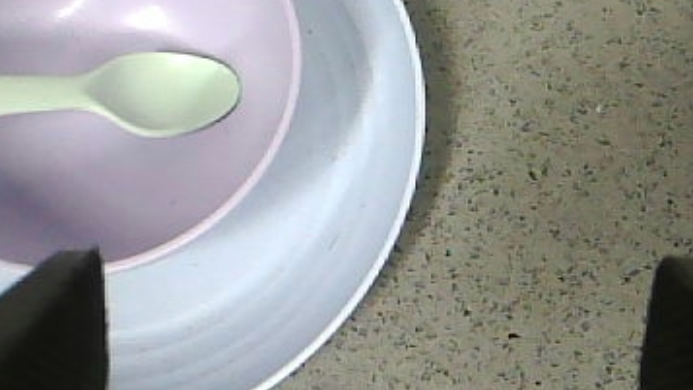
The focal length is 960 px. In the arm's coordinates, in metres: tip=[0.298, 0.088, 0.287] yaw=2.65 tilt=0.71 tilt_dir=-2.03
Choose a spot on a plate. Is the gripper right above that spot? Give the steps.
Plate: pixel (222, 317)
Where the gripper would land: (386, 383)
Offset right in the picture: about -0.055 m
Offset up in the picture: about 0.020 m
Picture right, in the arm's axes = (cos(yaw), sin(yaw)) = (cos(2.65), sin(2.65)) = (-0.882, 0.472)
Picture up, in the arm's axes = (-sin(yaw), cos(yaw)) = (-0.472, -0.882)
Move = offset right * picture right + offset up * picture up = -0.055 * (-0.882, 0.472) + 0.020 * (-0.472, -0.882) = (0.039, -0.044) m
New position = tip + move = (0.298, 0.088) + (0.039, -0.044) = (0.337, 0.044) m
Length of the move = sqrt(0.039^2 + (-0.044)^2) = 0.059 m
Lined up (within 0.02 m)? 0.059 >= 0.02, so no
